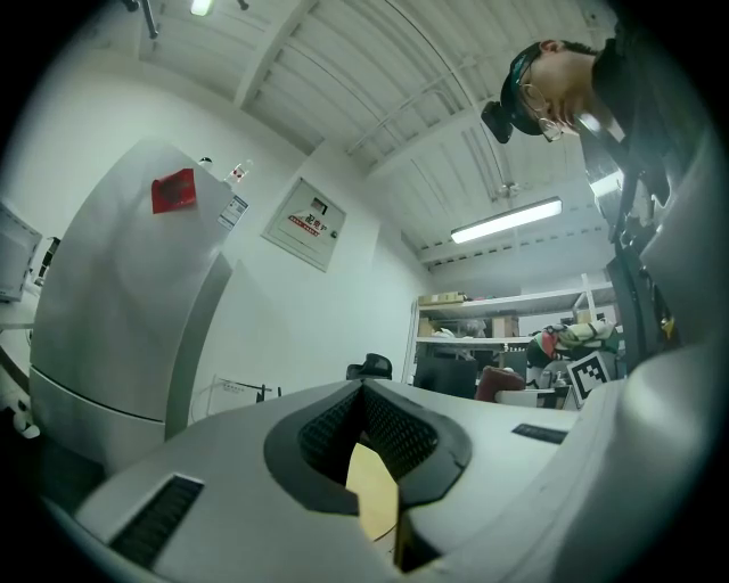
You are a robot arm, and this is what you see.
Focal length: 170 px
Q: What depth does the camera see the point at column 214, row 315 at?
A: 0.67m
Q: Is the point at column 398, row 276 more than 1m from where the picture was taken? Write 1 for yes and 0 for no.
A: 1
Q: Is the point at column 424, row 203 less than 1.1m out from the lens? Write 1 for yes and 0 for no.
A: 0
